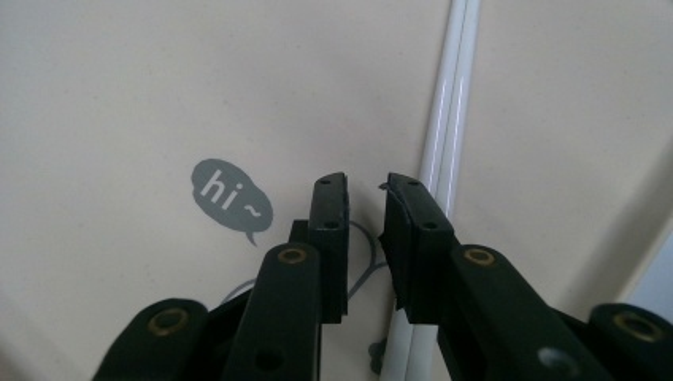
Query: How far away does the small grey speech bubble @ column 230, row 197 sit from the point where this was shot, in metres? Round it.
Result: 0.12 m
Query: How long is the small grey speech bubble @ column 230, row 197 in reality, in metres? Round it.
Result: 0.03 m
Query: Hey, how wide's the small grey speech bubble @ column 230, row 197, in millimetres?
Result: 17 mm
